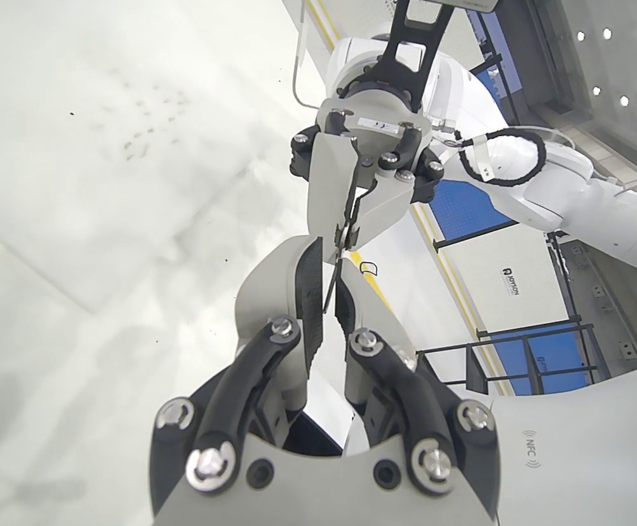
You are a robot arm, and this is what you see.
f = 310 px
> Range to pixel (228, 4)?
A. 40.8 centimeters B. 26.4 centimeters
A
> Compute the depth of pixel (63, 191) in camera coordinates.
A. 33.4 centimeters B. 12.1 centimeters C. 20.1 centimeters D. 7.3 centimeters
C
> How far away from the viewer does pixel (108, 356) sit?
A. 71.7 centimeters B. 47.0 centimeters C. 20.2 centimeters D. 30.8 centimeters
C
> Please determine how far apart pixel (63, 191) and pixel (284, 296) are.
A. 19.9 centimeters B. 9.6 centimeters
A
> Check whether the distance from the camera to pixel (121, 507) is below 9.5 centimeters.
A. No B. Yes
A
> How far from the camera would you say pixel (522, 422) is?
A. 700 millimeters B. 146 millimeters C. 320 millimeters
C
